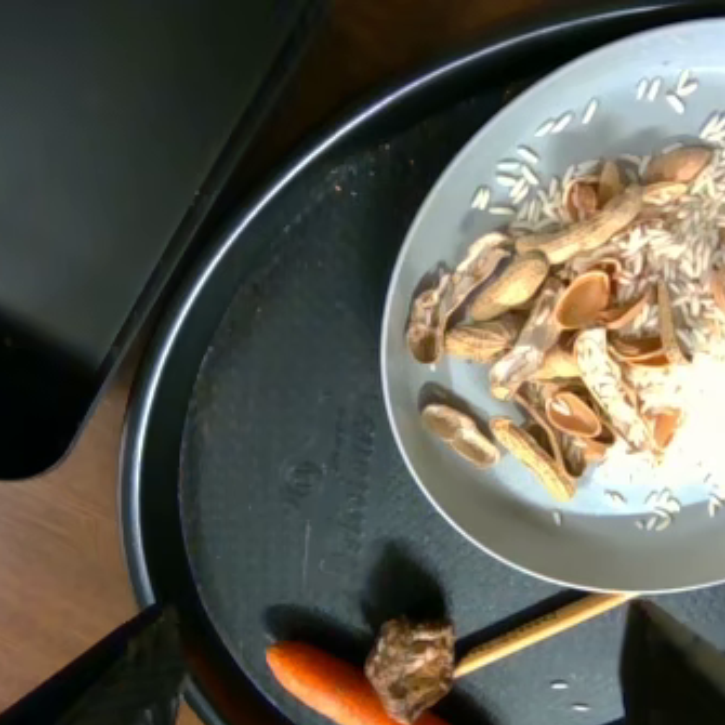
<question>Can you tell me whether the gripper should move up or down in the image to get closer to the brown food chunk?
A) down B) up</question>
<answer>A) down</answer>
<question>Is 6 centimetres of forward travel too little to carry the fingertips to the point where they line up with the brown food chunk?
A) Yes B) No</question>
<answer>A) Yes</answer>
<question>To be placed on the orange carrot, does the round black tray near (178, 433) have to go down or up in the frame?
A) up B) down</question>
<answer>B) down</answer>
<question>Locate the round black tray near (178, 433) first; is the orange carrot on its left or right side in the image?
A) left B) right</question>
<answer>B) right</answer>
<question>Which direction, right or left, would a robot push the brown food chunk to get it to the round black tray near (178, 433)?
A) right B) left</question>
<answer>B) left</answer>
